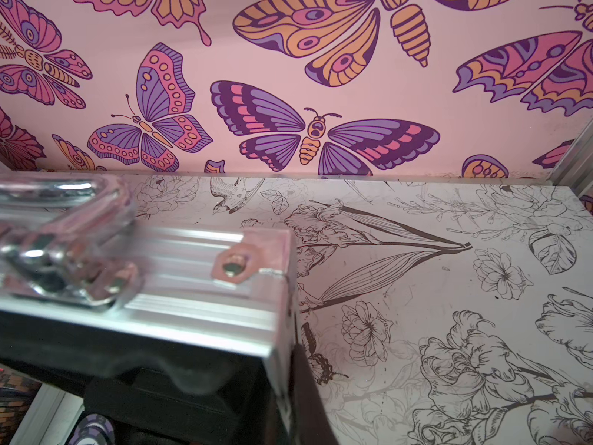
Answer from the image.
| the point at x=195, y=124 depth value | 45.8 cm |
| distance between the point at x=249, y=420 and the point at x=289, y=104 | 41.6 cm |
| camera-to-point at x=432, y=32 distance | 32.7 cm |
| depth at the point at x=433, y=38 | 33.1 cm |
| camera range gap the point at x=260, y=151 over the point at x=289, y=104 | 6.9 cm |
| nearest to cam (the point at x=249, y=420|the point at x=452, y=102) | the point at x=249, y=420 |
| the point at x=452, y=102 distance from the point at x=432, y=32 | 9.9 cm |
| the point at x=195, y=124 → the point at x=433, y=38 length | 39.3 cm |
